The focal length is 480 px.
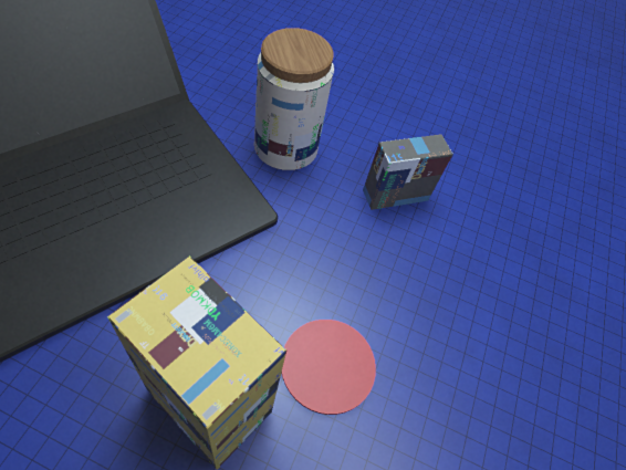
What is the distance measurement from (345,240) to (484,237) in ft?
0.57

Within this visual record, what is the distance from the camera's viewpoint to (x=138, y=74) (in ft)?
1.95

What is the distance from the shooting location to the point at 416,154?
0.53m

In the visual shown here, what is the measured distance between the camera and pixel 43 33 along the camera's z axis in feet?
1.74

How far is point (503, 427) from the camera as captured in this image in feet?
1.53

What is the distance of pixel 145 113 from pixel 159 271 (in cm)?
23.4

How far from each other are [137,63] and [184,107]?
7.6 cm

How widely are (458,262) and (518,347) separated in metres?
0.11

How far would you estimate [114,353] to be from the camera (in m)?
0.46

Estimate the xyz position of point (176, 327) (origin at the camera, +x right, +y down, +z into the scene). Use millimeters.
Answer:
(-87, 59, 307)

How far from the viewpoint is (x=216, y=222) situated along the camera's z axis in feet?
1.76

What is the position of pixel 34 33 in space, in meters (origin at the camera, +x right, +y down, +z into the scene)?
(-0.307, -0.222, 0.525)

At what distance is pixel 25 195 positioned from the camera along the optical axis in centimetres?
52.4

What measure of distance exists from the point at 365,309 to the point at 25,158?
0.42 meters

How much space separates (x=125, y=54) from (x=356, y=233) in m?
0.35

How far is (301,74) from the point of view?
1.585ft

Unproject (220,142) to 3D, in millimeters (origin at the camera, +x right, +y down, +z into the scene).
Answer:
(-116, -117, 603)

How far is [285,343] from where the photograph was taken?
0.48 metres
